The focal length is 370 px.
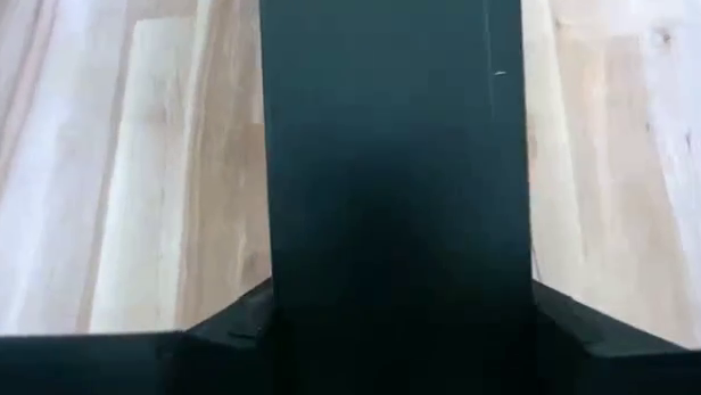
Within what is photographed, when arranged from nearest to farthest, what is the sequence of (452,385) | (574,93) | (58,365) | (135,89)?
(58,365)
(452,385)
(574,93)
(135,89)

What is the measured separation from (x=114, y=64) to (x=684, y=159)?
339 millimetres

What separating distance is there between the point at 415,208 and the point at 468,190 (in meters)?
0.01

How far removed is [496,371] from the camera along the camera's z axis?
0.227 feet

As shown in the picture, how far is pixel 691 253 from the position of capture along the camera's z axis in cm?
16.9

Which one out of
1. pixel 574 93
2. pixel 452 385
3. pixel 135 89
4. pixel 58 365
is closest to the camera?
pixel 58 365

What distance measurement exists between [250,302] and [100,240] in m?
0.18

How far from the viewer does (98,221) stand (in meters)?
0.21

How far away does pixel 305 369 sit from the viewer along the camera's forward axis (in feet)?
0.23

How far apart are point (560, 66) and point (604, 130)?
43mm

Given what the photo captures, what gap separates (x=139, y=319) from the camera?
0.632 ft

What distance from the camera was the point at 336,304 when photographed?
7.1cm

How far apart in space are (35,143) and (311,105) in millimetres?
253

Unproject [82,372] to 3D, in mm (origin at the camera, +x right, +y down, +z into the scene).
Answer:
(-26, 17, 36)

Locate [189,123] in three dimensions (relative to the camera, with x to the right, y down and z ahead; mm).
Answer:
(-97, -45, 225)

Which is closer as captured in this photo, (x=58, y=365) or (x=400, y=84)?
(x=58, y=365)

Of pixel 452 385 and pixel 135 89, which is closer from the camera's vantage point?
pixel 452 385

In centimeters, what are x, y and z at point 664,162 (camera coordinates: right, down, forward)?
(15.9, -1.8, 18.2)

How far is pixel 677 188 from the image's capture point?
17.8 centimetres

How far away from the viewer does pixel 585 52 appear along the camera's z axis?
204mm

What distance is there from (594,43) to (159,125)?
259mm

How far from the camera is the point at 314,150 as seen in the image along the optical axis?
7.3 cm

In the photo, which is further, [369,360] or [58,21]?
[58,21]
